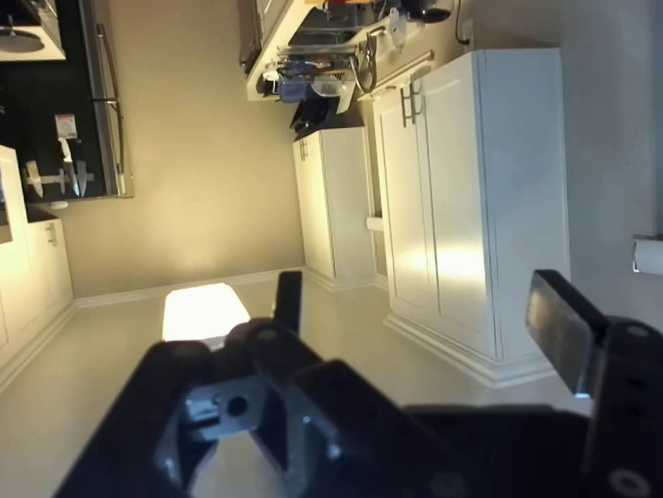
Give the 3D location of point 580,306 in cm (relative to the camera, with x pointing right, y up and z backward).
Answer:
(6.7, -1.5, -13.7)

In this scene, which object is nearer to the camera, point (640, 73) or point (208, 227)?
point (640, 73)

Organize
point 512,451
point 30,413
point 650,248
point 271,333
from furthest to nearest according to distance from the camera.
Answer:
1. point 30,413
2. point 650,248
3. point 271,333
4. point 512,451

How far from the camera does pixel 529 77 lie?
1833 millimetres

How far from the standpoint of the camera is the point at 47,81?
11.680 ft

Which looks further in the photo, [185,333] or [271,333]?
[185,333]

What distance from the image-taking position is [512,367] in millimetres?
1852

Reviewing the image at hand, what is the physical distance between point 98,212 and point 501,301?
3221 mm

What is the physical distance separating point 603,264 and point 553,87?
0.660 metres

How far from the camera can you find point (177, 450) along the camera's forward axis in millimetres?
92

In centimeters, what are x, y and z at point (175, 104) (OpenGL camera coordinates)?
(-124.3, 114.5, -401.8)

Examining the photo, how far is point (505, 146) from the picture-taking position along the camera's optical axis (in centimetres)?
182.9

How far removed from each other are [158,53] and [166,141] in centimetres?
68.3

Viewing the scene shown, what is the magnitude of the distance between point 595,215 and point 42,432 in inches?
83.30

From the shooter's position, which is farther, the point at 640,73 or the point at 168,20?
the point at 168,20

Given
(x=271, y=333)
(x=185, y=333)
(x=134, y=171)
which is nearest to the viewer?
(x=271, y=333)

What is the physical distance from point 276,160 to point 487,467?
4251mm

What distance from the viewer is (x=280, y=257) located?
427.0 cm

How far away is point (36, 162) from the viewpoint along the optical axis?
3560 mm

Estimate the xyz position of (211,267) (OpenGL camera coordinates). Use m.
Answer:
(-0.982, -0.151, -4.141)

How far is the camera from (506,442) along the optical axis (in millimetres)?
89

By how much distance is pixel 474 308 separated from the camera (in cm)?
195.5

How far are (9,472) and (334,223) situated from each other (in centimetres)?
248.5
